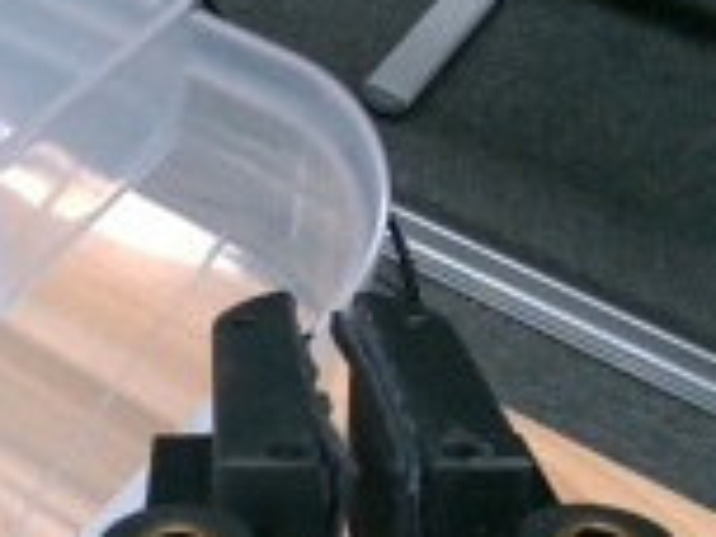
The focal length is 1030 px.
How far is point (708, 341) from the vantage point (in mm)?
1253

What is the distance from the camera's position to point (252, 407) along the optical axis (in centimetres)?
8.6

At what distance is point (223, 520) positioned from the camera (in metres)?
0.072

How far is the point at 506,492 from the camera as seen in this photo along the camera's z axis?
7.8cm

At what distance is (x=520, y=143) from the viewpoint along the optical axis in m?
1.409

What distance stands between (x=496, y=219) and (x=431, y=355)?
1.235 meters

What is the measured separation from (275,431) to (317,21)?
4.792 feet

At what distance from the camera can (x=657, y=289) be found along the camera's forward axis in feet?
4.229

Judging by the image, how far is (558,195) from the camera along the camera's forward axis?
4.471ft

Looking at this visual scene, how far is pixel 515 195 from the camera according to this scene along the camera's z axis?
1.350 meters

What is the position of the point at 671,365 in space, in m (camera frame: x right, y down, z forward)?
(0.354, 0.112, 1.220)

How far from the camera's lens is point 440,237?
4.211 feet

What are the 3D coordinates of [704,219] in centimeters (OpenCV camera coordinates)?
(43.8, -6.2, 137.8)

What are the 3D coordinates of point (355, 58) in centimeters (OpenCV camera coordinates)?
(-0.8, -29.3, 145.9)
